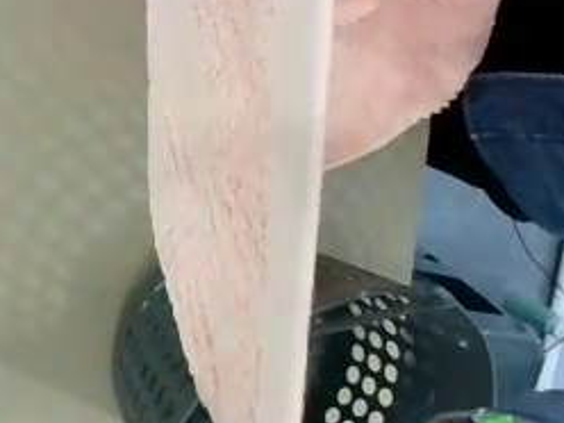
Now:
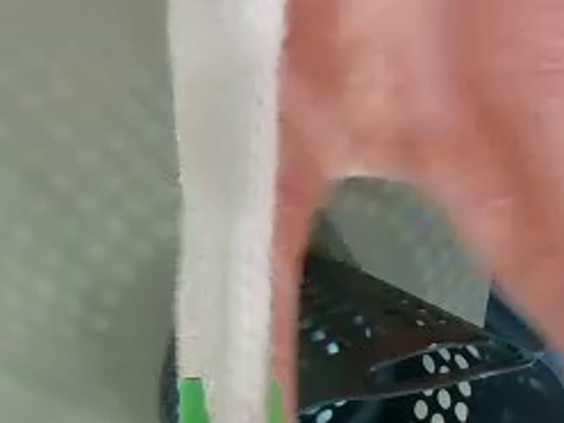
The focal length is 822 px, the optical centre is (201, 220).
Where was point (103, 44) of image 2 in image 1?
[60, 37]
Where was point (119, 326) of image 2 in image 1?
[73, 299]
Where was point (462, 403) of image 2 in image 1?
[391, 366]
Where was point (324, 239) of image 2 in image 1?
hidden
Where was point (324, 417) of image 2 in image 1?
hidden
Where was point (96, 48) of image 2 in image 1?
[54, 42]
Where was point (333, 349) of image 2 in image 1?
hidden
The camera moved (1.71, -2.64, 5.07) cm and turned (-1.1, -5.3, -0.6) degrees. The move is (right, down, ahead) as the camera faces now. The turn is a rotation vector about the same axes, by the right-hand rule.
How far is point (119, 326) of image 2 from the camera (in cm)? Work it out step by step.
Match in image 1: (73, 299)
Lens distortion: small
With the camera's turn undone = (73, 299) rotated by (1.1, 5.3, 0.6) degrees = (149, 281)
Shift in y = 281 - 326 = -45 px
Pixels from centre = 281 - 220 = 61 px
Depth = (focal length × move down - pixels from centre × move ahead) / shift = (822 × (-2.64) - 61 × 5.07) / (-45) = (-2170.08 - 309.27) / (-45) = -2479.35 / (-45) = 55.1 cm
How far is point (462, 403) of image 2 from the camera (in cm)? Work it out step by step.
Match in image 1: (391, 366)
Lens distortion: too large to triangulate
Depth ≈ 55.2 cm
